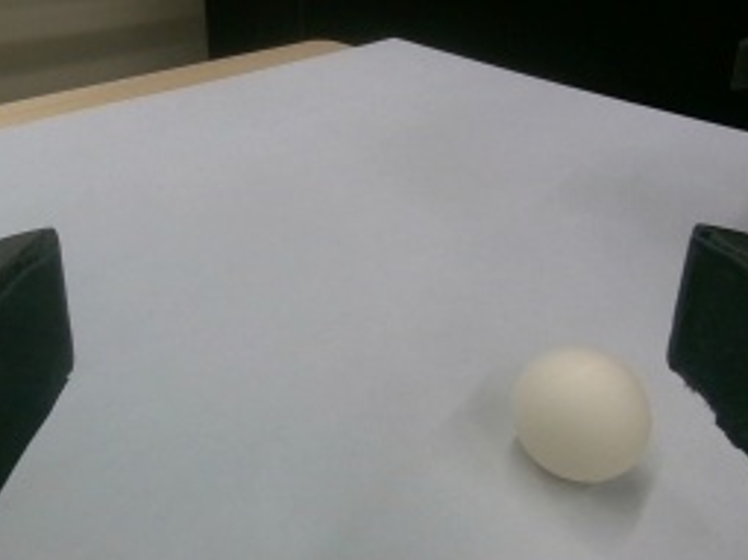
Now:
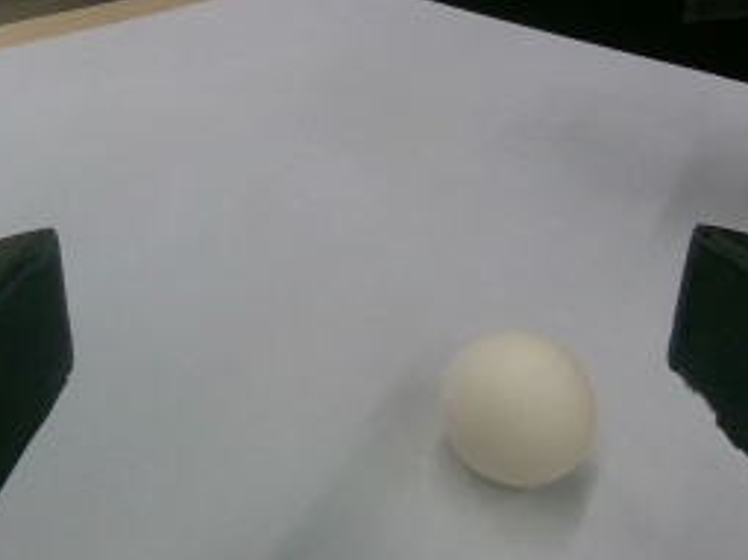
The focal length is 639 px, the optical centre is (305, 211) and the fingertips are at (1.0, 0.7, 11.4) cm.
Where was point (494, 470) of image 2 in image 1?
[560, 468]
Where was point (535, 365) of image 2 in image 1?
[595, 375]
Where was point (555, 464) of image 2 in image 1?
[616, 463]
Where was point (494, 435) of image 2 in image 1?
[561, 432]
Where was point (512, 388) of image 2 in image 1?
[576, 392]
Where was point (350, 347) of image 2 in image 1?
[427, 361]
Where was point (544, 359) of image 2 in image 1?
[603, 371]
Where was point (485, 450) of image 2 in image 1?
[552, 449]
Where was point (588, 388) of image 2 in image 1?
[643, 396]
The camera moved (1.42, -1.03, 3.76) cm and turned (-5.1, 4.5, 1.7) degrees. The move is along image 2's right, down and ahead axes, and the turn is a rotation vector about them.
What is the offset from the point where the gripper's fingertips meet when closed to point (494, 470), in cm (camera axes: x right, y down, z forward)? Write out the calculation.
Same point in image 1: (560, 468)
Lens distortion: small
Corrected for the turn = (560, 468) rotated by (5.1, -4.5, -1.7) degrees = (503, 392)
Disparity in y = 392 − 470 = -78 px
Pixels from centre = 392 − 211 = 181 px
Depth = (focal length × move down − pixels from centre × move ahead) / disparity = (639 × (-1.03) − 181 × 3.76) / (-78) = (-658.17 − 680.56) / (-78) = -1338.73 / (-78) = 17.2 cm
Right of the camera = (x − centre x) × depth / focal length = (494 − 305) × 17.2 / 639 = 5.1 cm
Down from the camera = (y − centre y) × depth / focal length = (470 − 211) × 17.2 / 639 = 7.0 cm
Offset = (right, down, depth) − fingertips = (5.1, 7.0, 17.2) − (1.0, 0.7, 11.4) = (4.1, 6.3, 5.8) cm
Is that point where the fingertips would close? no
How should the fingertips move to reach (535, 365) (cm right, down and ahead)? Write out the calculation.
Same point in image 1: (595, 375)
Lens distortion: small
Corrected for the turn = (595, 375) rotated by (5.1, -4.5, -1.7) degrees = (536, 304)
Disparity in y = 304 − 365 = -61 px
Pixels from centre = 304 − 211 = 93 px
Depth = (focal length × move down − pixels from centre × move ahead) / disparity = (639 × (-1.03) − 93 × 3.76) / (-61) = (-658.17 − 349.68) / (-61) = -1007.85 / (-61) = 16.5 cm
Right of the camera = (x − centre x) × depth / focal length = (535 − 305) × 16.5 / 639 = 5.9 cm
Down from the camera = (y − centre y) × depth / focal length = (365 − 211) × 16.5 / 639 = 4.0 cm
Offset = (right, down, depth) − fingertips = (5.9, 4.0, 16.5) − (1.0, 0.7, 11.4) = (4.9, 3.3, 5.1) cm
Is that point where the fingertips would close? no
